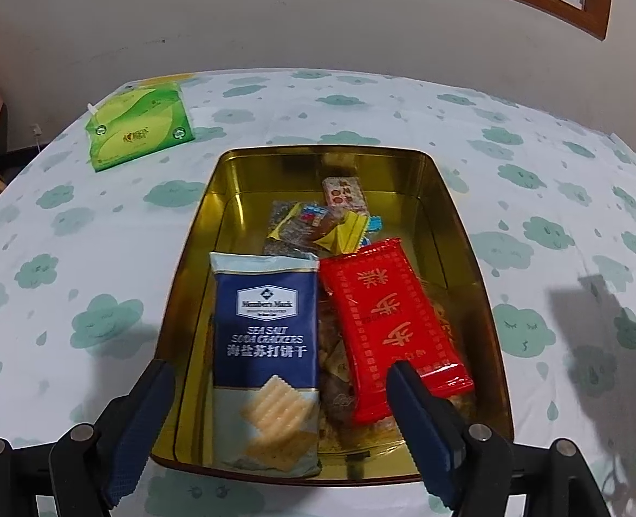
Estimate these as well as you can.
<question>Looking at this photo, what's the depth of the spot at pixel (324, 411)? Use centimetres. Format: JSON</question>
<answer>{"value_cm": 15.8}</answer>
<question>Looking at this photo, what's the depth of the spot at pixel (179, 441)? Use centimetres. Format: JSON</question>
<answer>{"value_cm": 15.8}</answer>
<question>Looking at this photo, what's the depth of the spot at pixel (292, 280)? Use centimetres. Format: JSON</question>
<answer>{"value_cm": 16.7}</answer>
